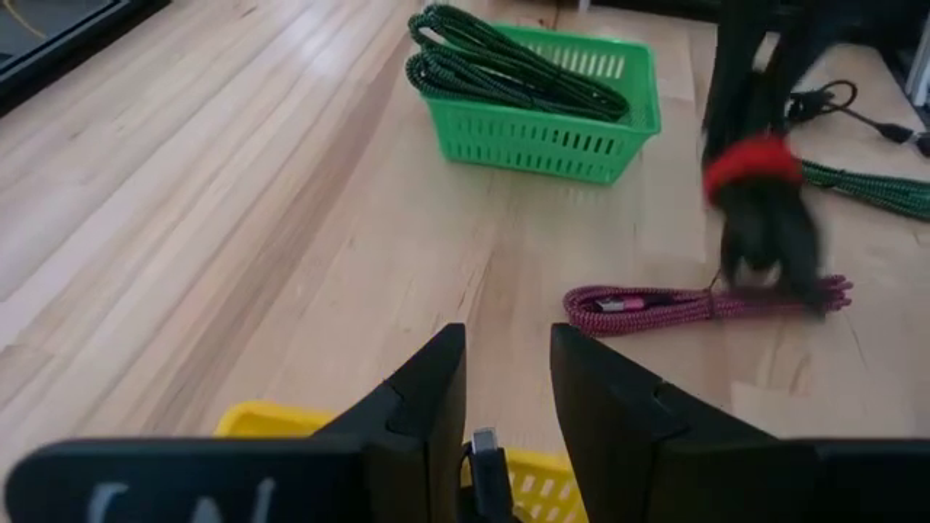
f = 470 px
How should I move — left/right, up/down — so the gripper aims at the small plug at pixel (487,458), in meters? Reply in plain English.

To center the small plug at pixel (487,458) on the tool axis, the gripper moves 0.004 m left and 0.057 m down.

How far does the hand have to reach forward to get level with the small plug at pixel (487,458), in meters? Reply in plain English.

Along the tool axis, the small plug at pixel (487,458) sits beyond the tool tip by 0.028 m.

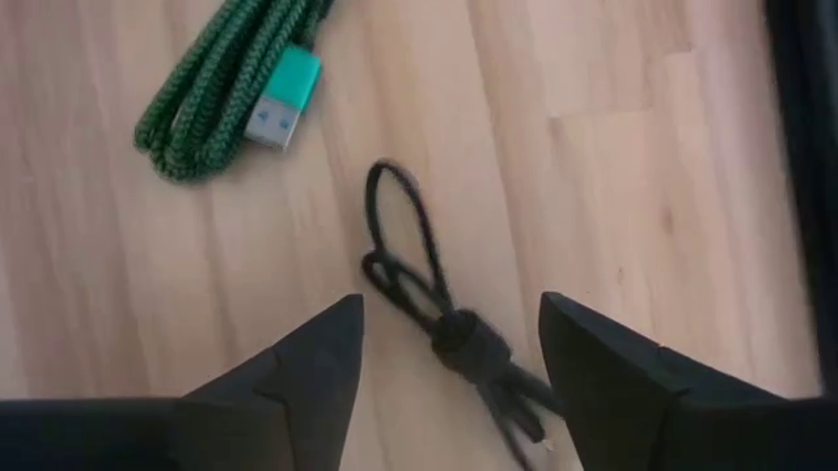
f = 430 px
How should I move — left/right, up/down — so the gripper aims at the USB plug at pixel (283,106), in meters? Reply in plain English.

To center the USB plug at pixel (283,106) on the tool axis, the gripper moves 0.048 m left and 0.048 m up.

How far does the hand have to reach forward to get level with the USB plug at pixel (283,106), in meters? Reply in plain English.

Along the tool axis, the USB plug at pixel (283,106) sits beyond the tool tip by 0.030 m.

